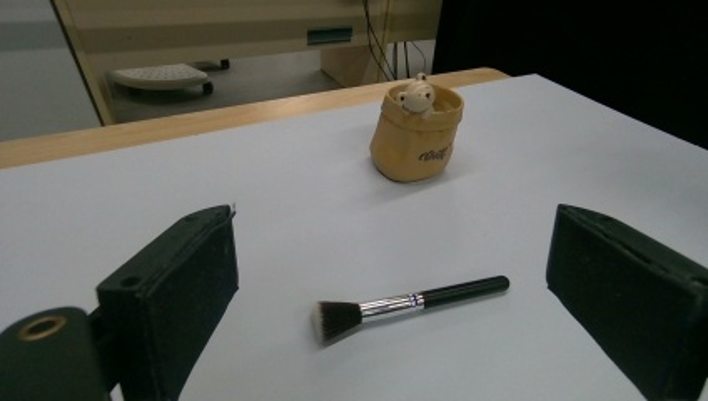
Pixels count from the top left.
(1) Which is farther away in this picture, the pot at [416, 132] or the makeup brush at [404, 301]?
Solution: the pot
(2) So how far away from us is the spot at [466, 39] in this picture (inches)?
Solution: about 57.3in
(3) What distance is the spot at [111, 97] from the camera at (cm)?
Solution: about 167.0cm
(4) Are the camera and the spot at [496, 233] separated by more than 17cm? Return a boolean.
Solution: true
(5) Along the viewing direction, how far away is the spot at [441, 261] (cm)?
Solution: about 29.2cm
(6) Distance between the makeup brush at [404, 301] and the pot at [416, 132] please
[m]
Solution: about 0.158m
